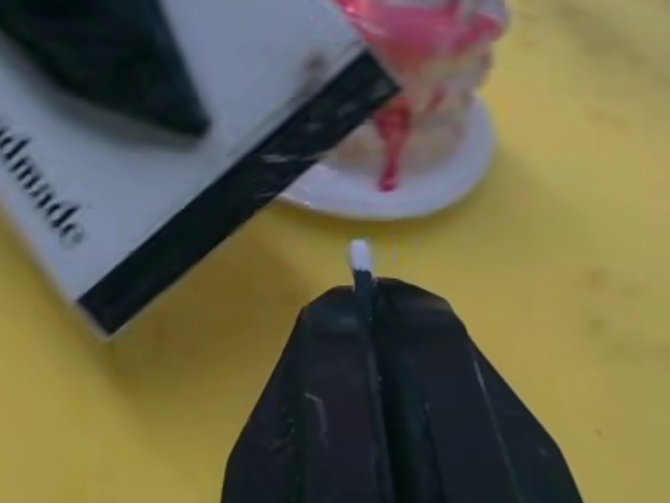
Along the viewing direction, how far away is the spot at pixel [474, 152]? Report lengths in cm.
About 25.3cm
Tell me the distance between the spot at pixel [474, 152] and the spot at pixel [359, 204]. Report lengths in cm.
About 5.7cm
What's the straight distance from the spot at pixel [46, 134] over to the spot at pixel [40, 73]? Report lengths in cm.
About 1.3cm
Is it the spot at pixel [46, 134] or the spot at pixel [359, 204] that's farther from the camera?
The spot at pixel [359, 204]
As seen in the photo, which lies farther from the camera: the spot at pixel [439, 235] or the spot at pixel [46, 404]?
The spot at pixel [439, 235]
